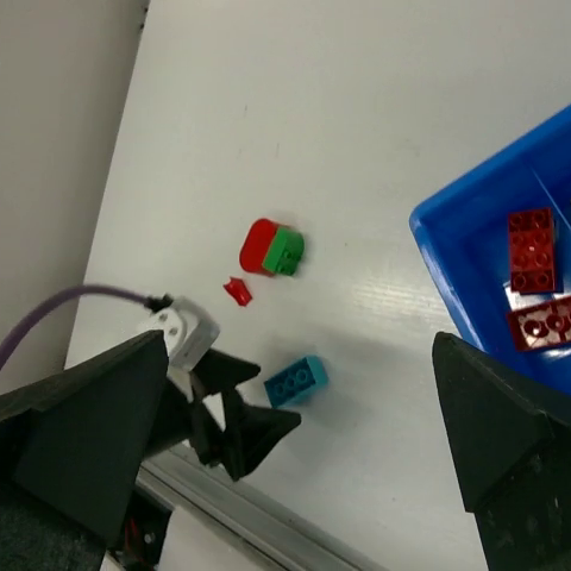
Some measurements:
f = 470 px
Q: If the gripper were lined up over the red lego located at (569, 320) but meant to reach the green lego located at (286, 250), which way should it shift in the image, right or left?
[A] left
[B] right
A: [A] left
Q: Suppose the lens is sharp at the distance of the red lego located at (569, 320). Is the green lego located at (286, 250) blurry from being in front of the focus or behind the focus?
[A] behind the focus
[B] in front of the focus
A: [A] behind the focus
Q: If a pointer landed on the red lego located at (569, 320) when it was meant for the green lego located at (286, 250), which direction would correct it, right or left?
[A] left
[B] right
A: [A] left
